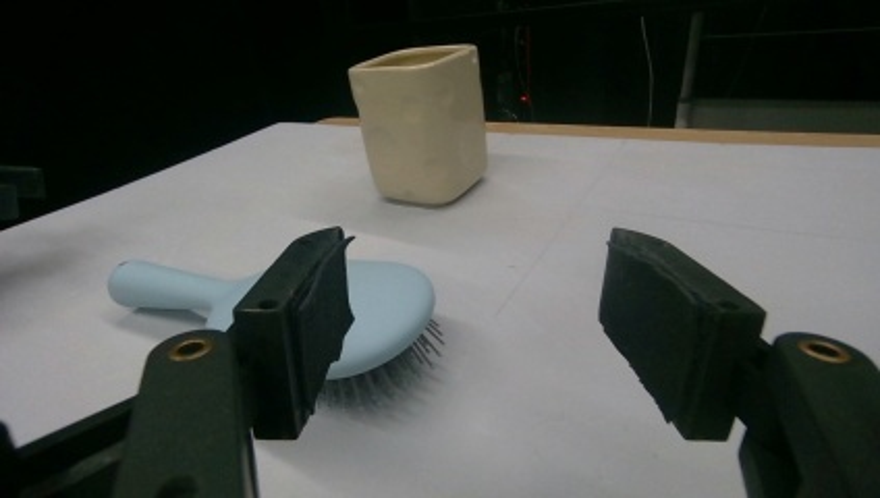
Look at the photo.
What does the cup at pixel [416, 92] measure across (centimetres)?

Approximately 9.7cm.

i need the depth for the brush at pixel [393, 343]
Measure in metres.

Approximately 0.170m.

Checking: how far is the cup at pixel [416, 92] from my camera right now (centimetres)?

Approximately 30.0cm.

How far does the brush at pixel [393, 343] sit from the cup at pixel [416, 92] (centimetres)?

Approximately 19.1cm.

